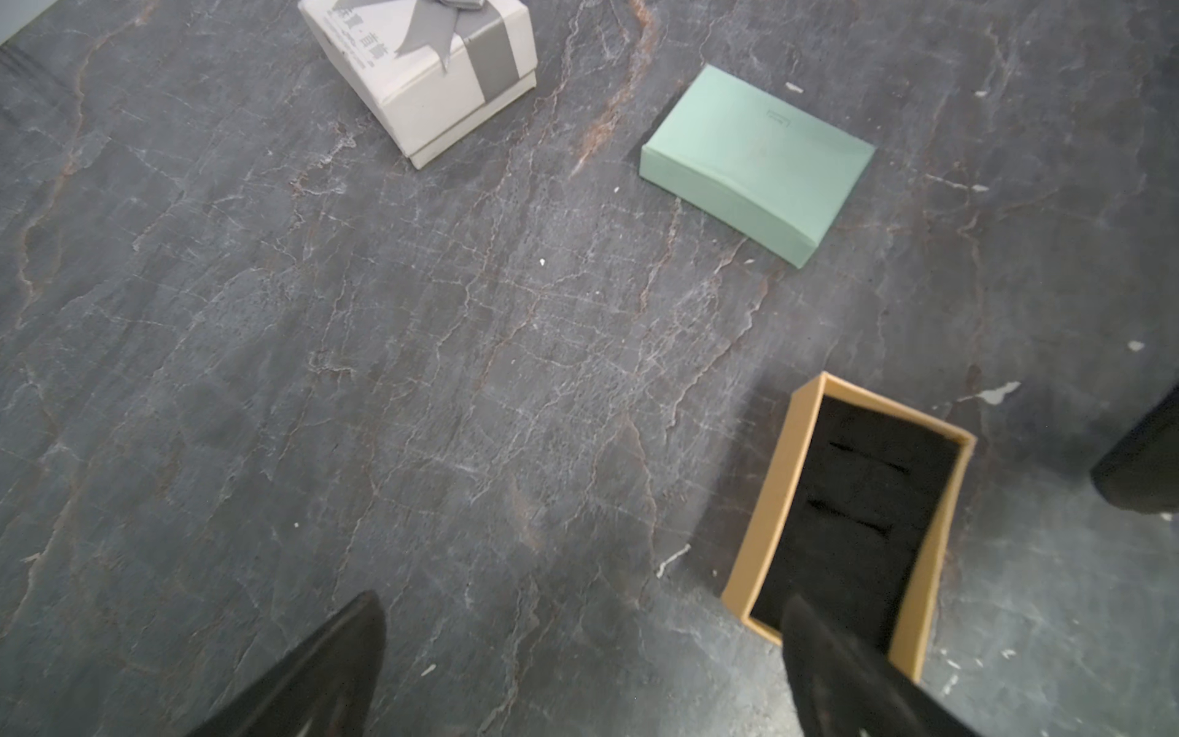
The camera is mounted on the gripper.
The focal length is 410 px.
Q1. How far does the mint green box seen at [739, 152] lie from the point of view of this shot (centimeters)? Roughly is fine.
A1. 17 cm.

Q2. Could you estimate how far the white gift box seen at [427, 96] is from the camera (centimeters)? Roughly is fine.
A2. 17 cm.

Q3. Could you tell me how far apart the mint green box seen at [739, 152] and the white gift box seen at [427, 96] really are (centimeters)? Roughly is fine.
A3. 13 cm.

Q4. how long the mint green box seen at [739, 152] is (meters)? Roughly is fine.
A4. 0.08 m.

